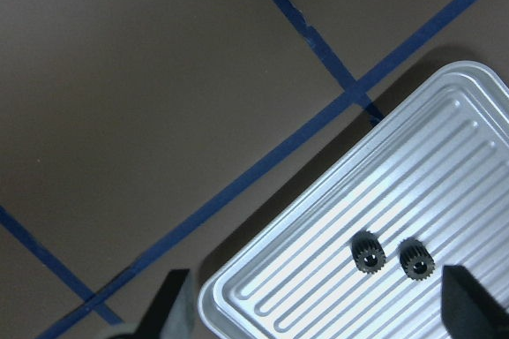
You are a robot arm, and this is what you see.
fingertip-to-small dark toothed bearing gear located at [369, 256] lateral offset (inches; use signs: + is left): -1.9
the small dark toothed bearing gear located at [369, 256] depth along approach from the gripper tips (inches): 4.9
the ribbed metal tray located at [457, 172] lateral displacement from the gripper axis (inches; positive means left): -4.2
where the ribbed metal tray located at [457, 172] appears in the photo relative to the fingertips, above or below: above
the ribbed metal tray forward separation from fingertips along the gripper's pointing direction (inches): 4.9
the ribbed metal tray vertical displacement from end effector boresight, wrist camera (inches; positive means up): +0.6
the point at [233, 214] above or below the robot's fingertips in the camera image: above
